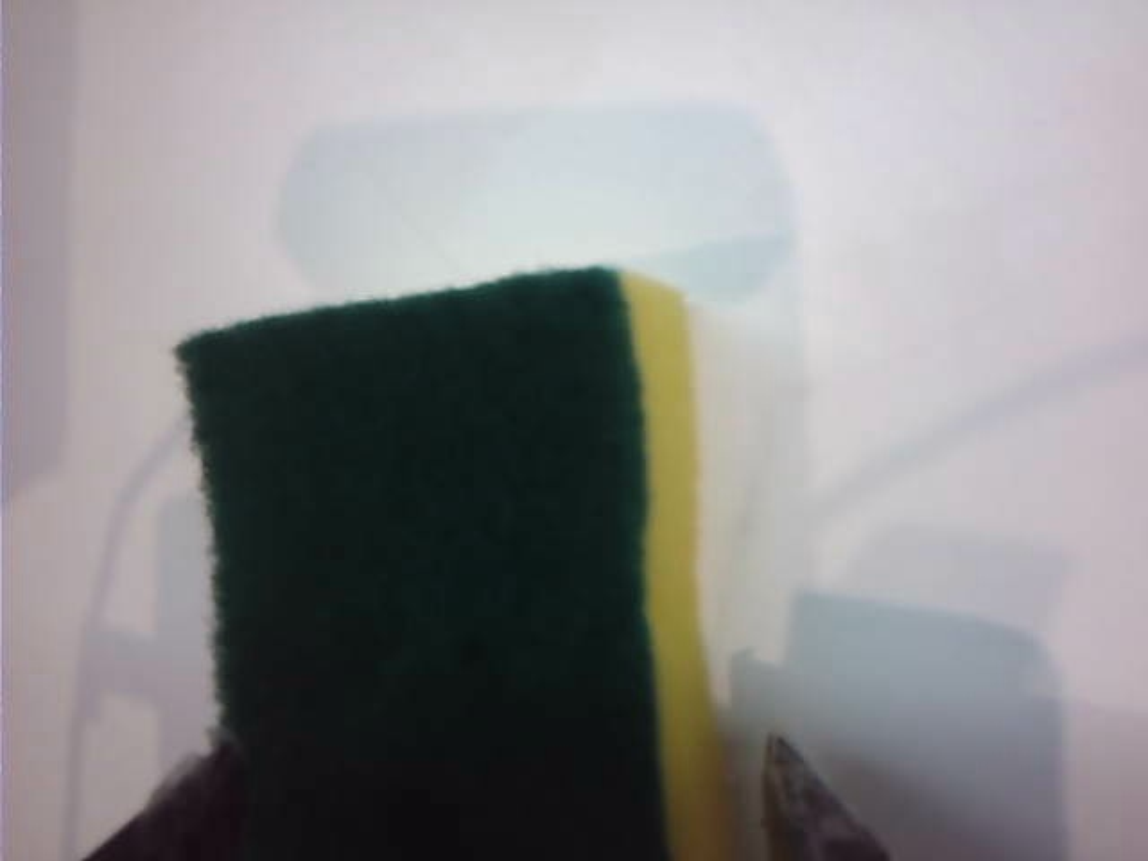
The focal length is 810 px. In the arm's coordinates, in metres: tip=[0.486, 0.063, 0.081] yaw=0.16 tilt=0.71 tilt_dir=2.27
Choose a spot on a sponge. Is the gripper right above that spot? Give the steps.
Sponge: at (429, 574)
Spot straight below the gripper: (568, 707)
Offset right in the picture: about -0.020 m
Offset up in the picture: about 0.016 m
Picture right, in the arm's axes = (cos(yaw), sin(yaw)) = (cos(0.16), sin(0.16)) = (0.987, 0.159)
Picture up, in the arm's axes = (-sin(yaw), cos(yaw)) = (-0.159, 0.987)
Move = offset right * picture right + offset up * picture up = -0.020 * (0.987, 0.159) + 0.016 * (-0.159, 0.987) = (-0.022, 0.013) m
Target = tip + move = (0.486, 0.063) + (-0.022, 0.013) = (0.464, 0.076) m
Distance to move = sqrt((-0.022)^2 + 0.013^2) = 0.026 m
Lined up (within 0.02 m)? 0.026 >= 0.02, so no
